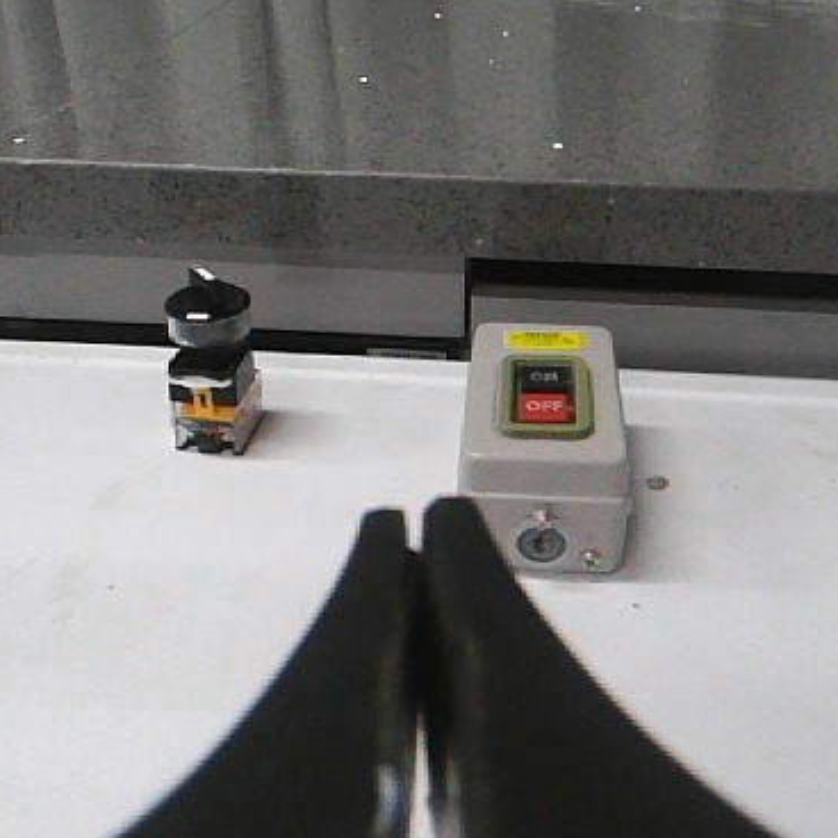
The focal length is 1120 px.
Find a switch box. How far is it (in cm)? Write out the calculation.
Location: (545, 447)
Endpoints: (463, 446), (625, 450)
Apparent size = sqrt((625 - 463)^2 + (450 - 446)^2) = 162 px
Real size ≈ 5.5 cm
Depth = focal length * real size / apparent size = 1120 * 5.5 / 162 = 38.0 cm
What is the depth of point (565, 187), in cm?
49.2
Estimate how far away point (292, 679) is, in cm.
8.0
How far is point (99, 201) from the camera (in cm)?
52.2
